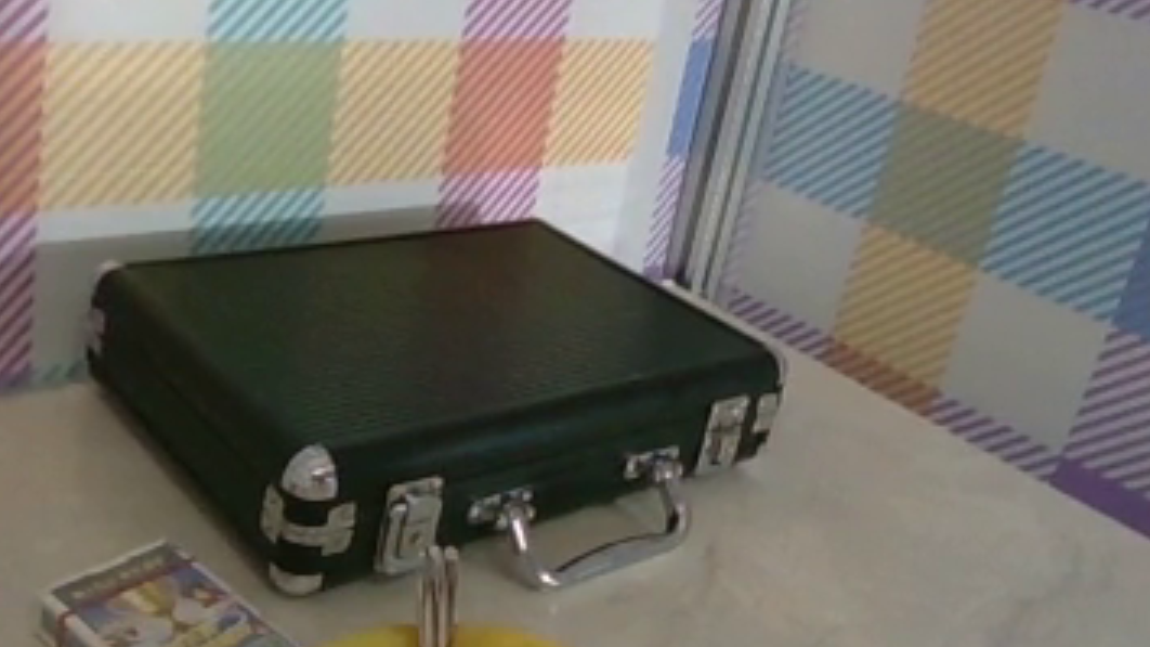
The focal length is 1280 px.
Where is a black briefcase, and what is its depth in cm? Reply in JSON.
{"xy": [368, 398], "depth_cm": 53.5}
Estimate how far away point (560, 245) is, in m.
0.751
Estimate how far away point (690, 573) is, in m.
0.570
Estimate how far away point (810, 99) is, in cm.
90.8
